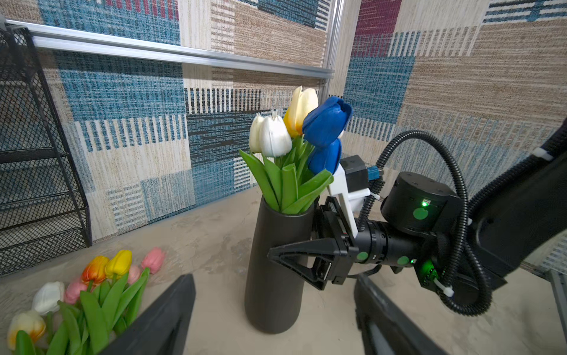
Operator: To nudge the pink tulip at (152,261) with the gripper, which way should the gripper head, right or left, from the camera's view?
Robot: Left
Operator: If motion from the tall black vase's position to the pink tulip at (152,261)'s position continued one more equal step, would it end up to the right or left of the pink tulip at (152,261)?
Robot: Left
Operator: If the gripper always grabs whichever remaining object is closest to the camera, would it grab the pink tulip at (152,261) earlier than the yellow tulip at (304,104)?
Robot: No
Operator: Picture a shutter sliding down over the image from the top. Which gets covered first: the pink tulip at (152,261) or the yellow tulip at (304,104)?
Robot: The yellow tulip
